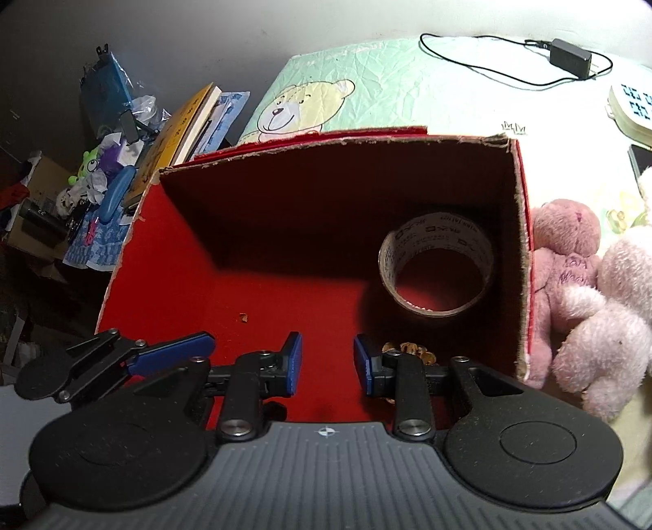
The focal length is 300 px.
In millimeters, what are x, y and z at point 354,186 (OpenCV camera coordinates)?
(19, -58, 219)

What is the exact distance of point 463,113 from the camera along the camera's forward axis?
0.318 meters

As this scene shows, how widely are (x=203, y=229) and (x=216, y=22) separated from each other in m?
0.497

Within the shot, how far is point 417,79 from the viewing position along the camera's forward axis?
370 mm

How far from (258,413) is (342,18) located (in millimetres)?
604

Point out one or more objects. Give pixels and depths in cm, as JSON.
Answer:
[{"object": "teddy-print cloth", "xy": [367, 90], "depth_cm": 39.4}, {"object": "open red cardboard box", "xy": [163, 261], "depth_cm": 27.1}]

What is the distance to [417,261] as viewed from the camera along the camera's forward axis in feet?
0.876

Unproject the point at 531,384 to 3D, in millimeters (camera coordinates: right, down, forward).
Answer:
(143, 84, 168)

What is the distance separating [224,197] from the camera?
0.889 ft

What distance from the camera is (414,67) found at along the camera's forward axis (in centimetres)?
38.3

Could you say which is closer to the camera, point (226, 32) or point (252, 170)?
point (252, 170)

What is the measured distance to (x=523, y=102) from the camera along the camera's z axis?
0.961ft

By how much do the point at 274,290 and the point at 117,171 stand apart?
2.139ft

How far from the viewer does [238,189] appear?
254mm

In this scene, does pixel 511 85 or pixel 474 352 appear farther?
pixel 511 85

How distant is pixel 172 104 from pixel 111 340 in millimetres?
802

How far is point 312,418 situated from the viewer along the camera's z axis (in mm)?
243

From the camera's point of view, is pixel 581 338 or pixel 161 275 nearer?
pixel 581 338
